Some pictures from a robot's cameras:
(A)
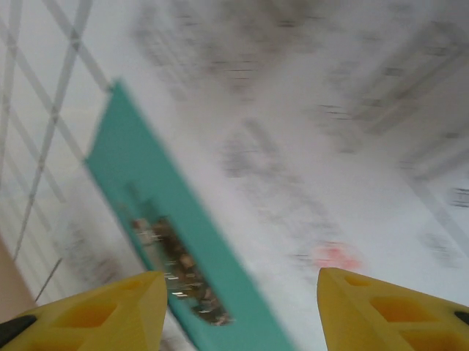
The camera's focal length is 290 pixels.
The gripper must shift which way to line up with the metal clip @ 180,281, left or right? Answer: left
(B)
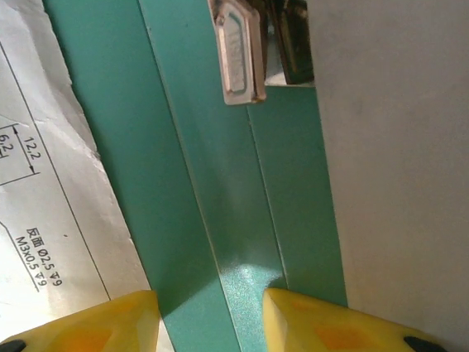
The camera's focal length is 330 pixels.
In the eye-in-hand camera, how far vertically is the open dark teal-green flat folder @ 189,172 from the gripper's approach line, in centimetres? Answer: 3.8 centimetres up
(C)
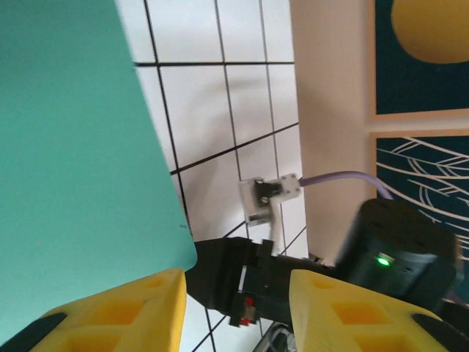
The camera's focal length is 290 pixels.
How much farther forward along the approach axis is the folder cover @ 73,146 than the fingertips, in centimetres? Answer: 11.4 centimetres
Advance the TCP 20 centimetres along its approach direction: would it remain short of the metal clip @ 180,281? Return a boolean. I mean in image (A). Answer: false
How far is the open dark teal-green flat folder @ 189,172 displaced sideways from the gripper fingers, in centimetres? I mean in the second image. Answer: 0.6 centimetres to the left
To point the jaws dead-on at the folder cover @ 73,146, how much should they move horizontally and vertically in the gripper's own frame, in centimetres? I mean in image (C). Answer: 11.0 centimetres to the left, then 0.5 centimetres up
